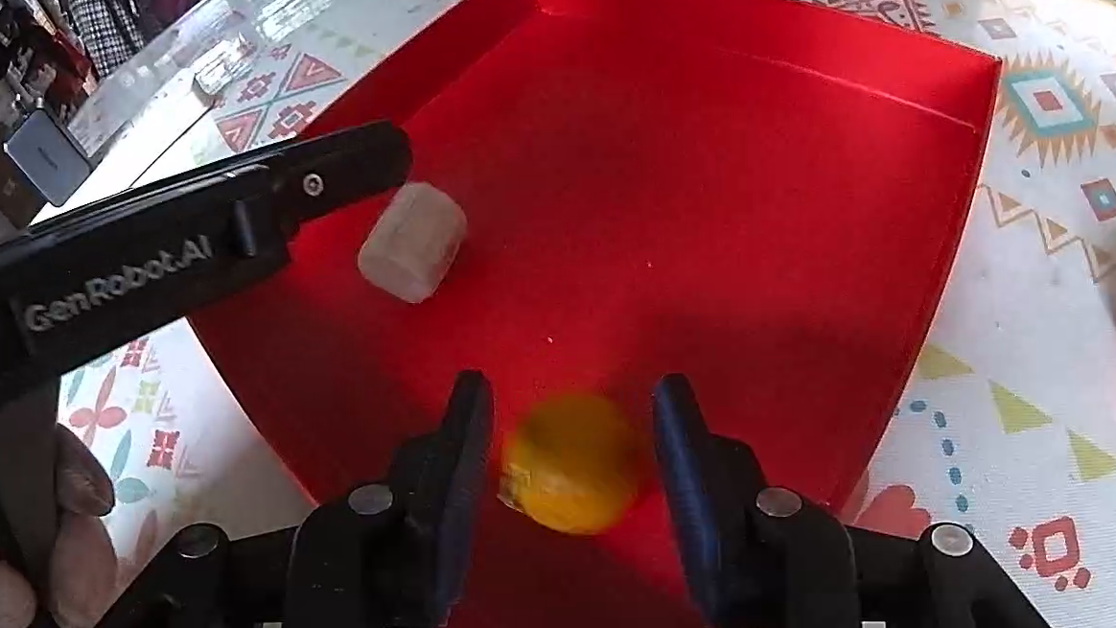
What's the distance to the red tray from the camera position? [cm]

17 cm

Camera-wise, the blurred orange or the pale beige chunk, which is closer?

The blurred orange

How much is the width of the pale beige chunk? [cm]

3 cm

